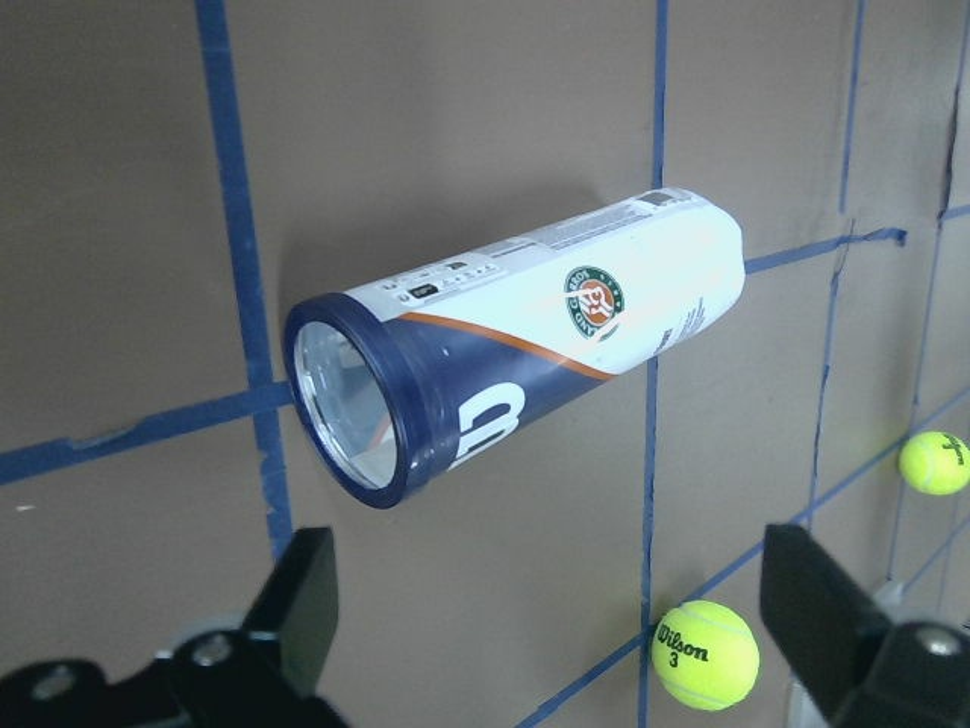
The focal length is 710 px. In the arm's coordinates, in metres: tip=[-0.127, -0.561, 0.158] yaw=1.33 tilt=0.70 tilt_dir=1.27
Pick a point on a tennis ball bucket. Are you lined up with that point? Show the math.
Tennis ball bucket: pixel (416, 367)
Where the gripper would land if it went straight down: (300, 401)
Gap right in the image ~ 0.014 m
Gap up in the image ~ 0.021 m
Image right, in the arm's axes = (cos(yaw), sin(yaw)) = (cos(1.33), sin(1.33)) = (0.238, 0.971)
Image up, in the arm's axes = (-sin(yaw), cos(yaw)) = (-0.971, 0.238)
Move = gap right * image right + gap up * image up = 0.014 * (0.238, 0.971) + 0.021 * (-0.971, 0.238) = (-0.017, 0.019) m
New position = tip + move = (-0.127, -0.561) + (-0.017, 0.019) = (-0.144, -0.542) m
Length of the move = sqrt((-0.017)**2 + 0.019**2) = 0.025 m
Lined up (within 0.02 m)? 0.025 >= 0.02, so no
